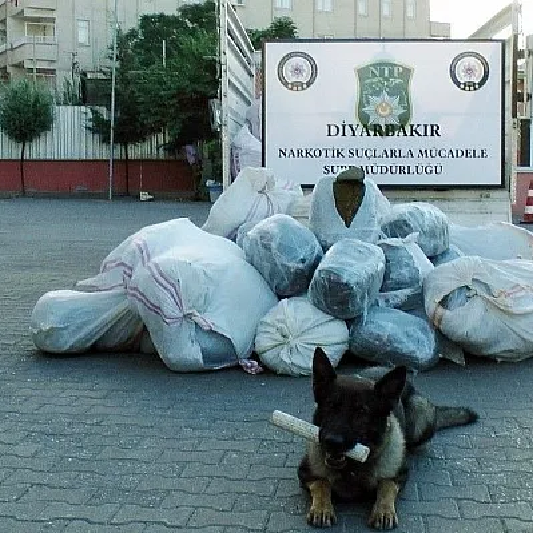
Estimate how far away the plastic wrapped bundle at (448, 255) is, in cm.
751.2
